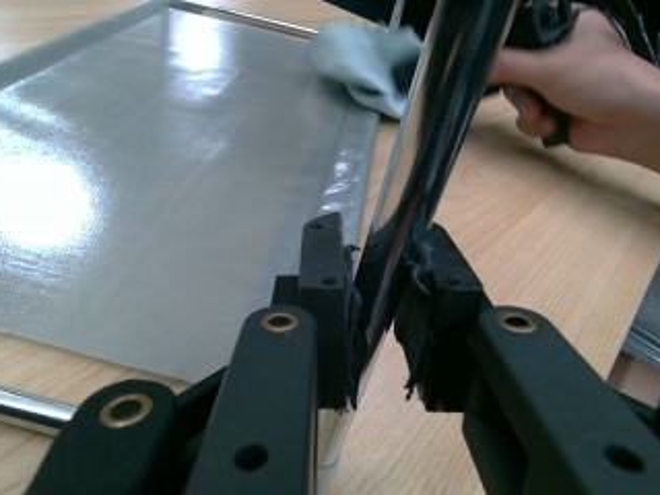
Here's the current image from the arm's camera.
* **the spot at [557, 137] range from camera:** 34.8 cm
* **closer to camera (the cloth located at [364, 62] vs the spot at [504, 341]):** The spot at [504, 341]
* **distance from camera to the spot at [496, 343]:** 6.7 cm
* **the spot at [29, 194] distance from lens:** 22.3 cm
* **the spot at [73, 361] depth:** 16.1 cm
